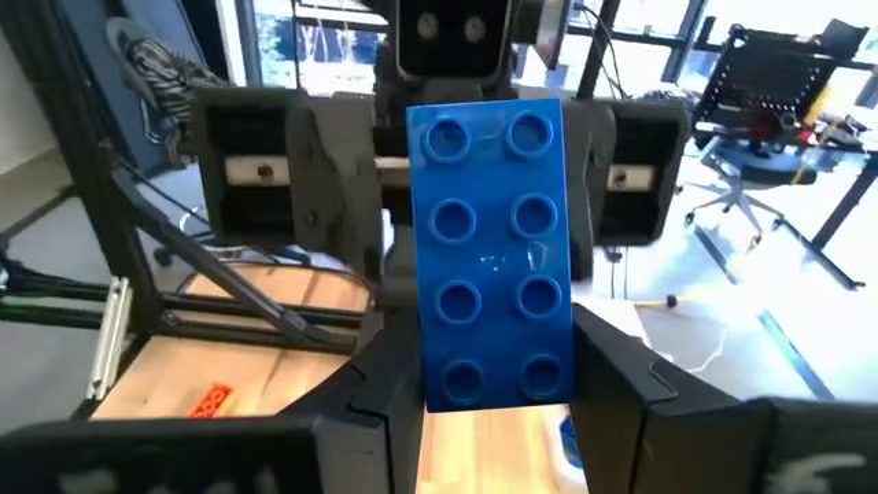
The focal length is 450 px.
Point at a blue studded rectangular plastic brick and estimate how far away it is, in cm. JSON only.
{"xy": [486, 146], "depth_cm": 9.2}
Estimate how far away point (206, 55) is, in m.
3.15
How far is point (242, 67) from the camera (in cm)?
336.9
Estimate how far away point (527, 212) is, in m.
0.09
